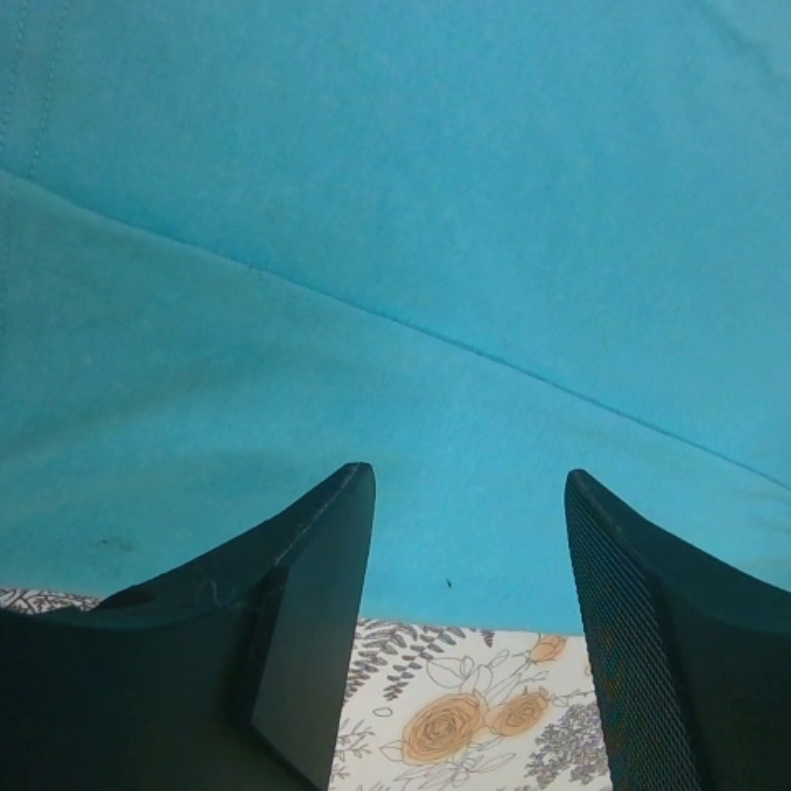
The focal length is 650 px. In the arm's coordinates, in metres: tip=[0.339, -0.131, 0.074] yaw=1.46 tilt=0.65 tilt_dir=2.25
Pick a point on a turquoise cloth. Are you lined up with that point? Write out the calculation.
Turquoise cloth: at (678, 248)
Spot straight below the gripper: (378, 391)
Error right in the image ≈ 0.110 m
Error up in the image ≈ 0.032 m
Image right, in the arm's axes = (cos(yaw), sin(yaw)) = (cos(1.46), sin(1.46)) = (0.111, 0.994)
Image up, in the arm's axes = (-sin(yaw), cos(yaw)) = (-0.994, 0.111)
Move = error right * image right + error up * image up = 0.110 * (0.111, 0.994) + 0.032 * (-0.994, 0.111) = (-0.020, 0.113) m
Goal = tip + move = (0.339, -0.131) + (-0.020, 0.113) = (0.319, -0.018) m
Length of the move = sqrt((-0.020)^2 + 0.113^2) = 0.115 m
Lined up (within 0.02 m)? 0.115 >= 0.02, so no
